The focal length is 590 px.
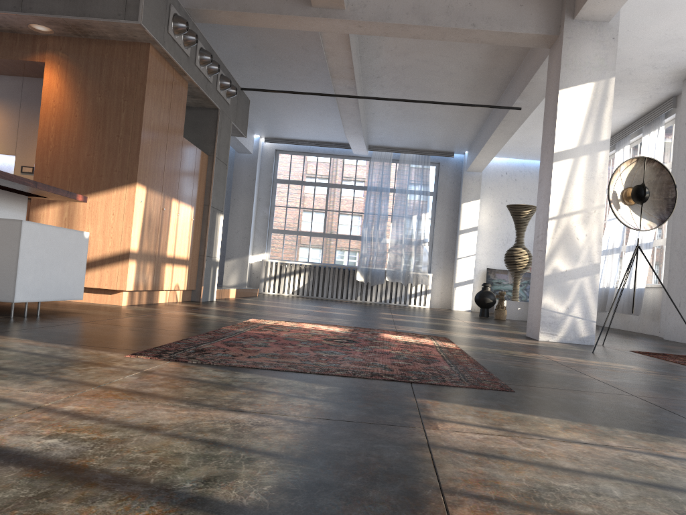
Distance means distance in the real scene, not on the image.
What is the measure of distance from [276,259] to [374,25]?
9.32m

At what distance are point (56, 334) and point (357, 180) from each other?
489 inches

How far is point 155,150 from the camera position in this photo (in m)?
6.47

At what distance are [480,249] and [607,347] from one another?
912 centimetres

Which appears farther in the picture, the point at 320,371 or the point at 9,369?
the point at 320,371

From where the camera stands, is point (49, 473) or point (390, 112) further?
point (390, 112)

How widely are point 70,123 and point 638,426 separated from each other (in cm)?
603

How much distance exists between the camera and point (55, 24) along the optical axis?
5835 mm

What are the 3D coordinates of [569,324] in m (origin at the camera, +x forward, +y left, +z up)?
(6.30, -2.14, -0.58)

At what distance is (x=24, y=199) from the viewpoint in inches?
190

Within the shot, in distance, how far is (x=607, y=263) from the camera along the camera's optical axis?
39.4ft

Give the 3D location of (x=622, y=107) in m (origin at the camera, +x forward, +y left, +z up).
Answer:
(10.56, -4.51, 2.90)

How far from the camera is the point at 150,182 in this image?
252 inches

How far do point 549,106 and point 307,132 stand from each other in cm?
844

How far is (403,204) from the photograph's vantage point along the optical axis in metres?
15.1

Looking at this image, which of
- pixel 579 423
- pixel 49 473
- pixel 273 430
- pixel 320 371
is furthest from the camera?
pixel 320 371

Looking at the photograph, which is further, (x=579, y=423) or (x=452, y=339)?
(x=452, y=339)

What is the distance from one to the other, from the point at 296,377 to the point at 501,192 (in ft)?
44.1

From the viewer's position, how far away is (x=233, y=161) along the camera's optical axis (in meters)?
15.5

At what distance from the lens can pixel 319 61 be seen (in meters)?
9.60

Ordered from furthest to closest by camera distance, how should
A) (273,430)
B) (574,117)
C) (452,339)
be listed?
1. (574,117)
2. (452,339)
3. (273,430)

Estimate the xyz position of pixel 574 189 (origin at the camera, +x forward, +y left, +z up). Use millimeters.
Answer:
(6342, -2204, 866)

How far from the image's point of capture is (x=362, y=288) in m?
15.0
